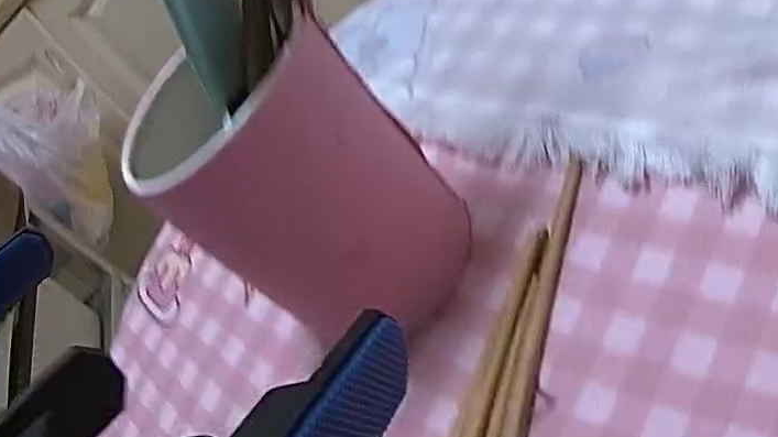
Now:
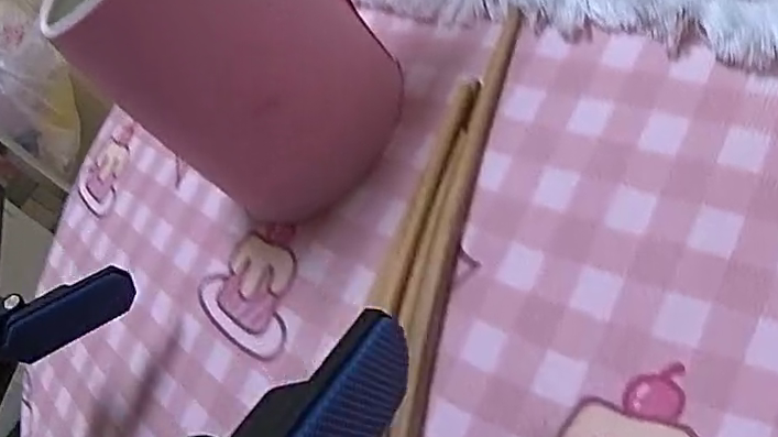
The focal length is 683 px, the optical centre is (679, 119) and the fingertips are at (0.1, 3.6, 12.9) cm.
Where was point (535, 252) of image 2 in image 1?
[607, 390]
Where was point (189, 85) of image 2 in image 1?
[280, 241]
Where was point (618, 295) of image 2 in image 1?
[685, 430]
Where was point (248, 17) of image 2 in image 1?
[334, 181]
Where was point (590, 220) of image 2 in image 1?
[657, 362]
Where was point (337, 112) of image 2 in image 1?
[412, 254]
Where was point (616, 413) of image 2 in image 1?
out of view
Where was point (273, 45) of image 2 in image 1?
[357, 205]
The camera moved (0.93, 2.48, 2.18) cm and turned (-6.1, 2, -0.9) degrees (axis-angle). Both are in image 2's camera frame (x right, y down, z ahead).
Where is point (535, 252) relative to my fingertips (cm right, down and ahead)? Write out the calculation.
In image 1: (607, 390)
Lens distortion: too large to triangulate
Estimated depth ≈ 18.1 cm
Right of the camera ≈ -4.0 cm
Down from the camera ≈ 3.6 cm
From the fingertips = (right, down, depth) - fingertips = (-4.0, 3.6, 18.1) - (0.1, 3.6, 12.9) = (-4.1, 0.0, 5.2) cm
Is that point where the fingertips would close? no
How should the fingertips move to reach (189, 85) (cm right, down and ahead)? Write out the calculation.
In image 1: (280, 241)
Lens distortion: too large to triangulate
Estimated depth ≈ 15.0 cm
Right of the camera ≈ -13.3 cm
Down from the camera ≈ -0.9 cm
From the fingertips = (right, down, depth) - fingertips = (-13.3, -0.9, 15.0) - (0.1, 3.6, 12.9) = (-13.4, -4.5, 2.1) cm
Is that point where the fingertips would close? no
